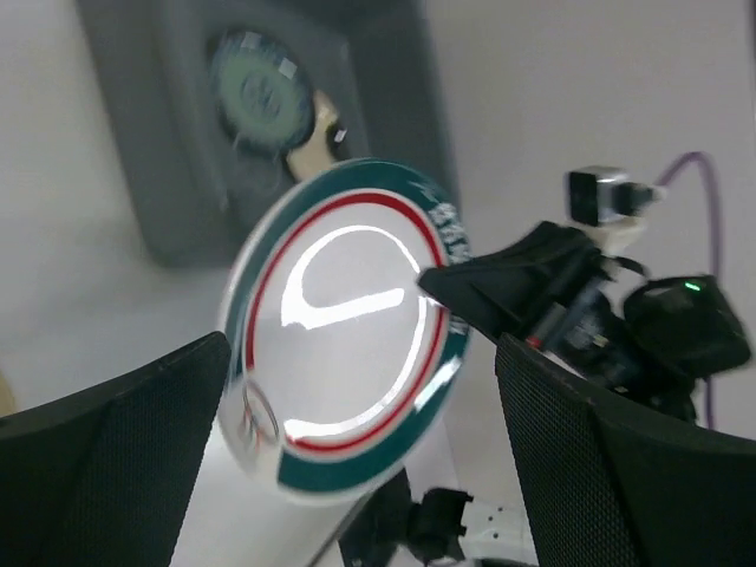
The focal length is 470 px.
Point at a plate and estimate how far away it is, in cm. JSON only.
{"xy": [347, 357], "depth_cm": 28.7}
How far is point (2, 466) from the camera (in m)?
0.060
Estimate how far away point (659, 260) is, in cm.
69.3
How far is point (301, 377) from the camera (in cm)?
26.0
